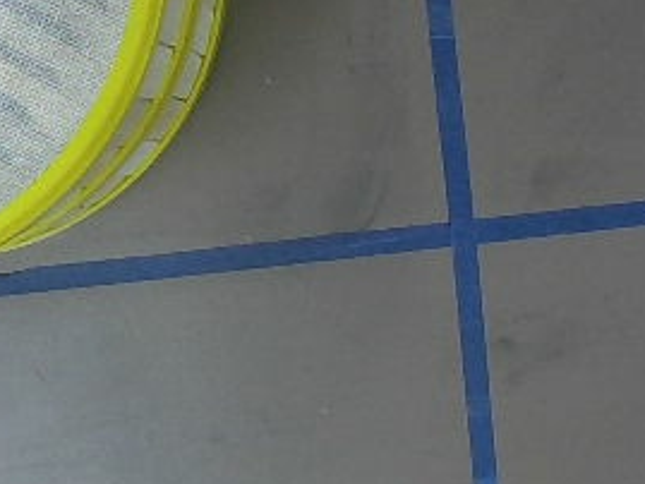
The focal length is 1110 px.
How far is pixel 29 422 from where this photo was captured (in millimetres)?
449

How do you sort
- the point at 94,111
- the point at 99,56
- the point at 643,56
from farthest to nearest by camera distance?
the point at 643,56 > the point at 99,56 > the point at 94,111

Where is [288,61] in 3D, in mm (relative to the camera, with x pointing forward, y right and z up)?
(430, -13, 69)

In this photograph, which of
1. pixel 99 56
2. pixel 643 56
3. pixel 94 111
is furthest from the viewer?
pixel 643 56

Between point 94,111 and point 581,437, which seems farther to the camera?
point 581,437

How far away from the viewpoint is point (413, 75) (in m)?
0.429

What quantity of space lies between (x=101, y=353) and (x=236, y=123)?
0.106 meters

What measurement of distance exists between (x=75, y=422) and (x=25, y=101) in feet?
0.506

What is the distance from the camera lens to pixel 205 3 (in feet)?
1.250

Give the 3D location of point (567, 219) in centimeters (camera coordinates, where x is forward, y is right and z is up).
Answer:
(43.3, 9.7, 0.9)

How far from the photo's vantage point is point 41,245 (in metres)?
0.441

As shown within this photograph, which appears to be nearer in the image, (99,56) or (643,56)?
(99,56)

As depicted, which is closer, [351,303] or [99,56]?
[99,56]

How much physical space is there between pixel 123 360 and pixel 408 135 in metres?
0.144

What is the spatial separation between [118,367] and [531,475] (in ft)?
0.563

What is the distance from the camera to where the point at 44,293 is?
17.45 inches

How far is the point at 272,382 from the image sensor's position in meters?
0.444

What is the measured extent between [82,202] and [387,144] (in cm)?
12.0

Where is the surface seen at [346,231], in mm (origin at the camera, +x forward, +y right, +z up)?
(436, 10, 4)

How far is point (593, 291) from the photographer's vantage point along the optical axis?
436 millimetres

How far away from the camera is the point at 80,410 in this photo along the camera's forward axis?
0.448m

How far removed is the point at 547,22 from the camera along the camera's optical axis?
424 millimetres

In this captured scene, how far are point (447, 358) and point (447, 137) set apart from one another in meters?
0.088
